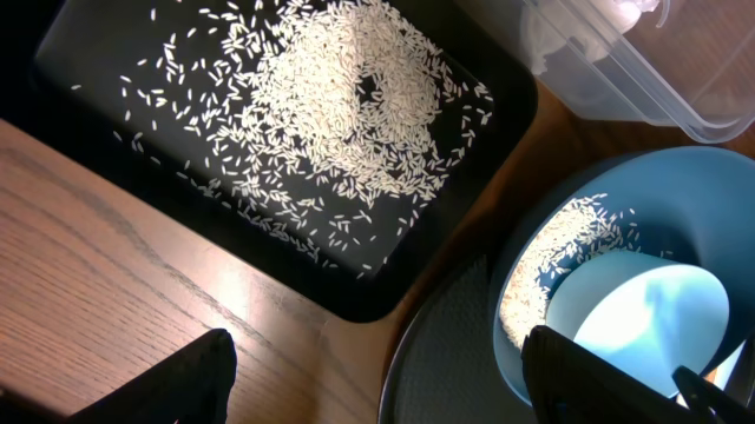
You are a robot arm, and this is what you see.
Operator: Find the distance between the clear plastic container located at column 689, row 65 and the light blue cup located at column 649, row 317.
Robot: 18.8 cm
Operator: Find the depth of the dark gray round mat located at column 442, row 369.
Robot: 30.0 cm
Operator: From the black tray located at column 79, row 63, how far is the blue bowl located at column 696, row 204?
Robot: 42.0 cm
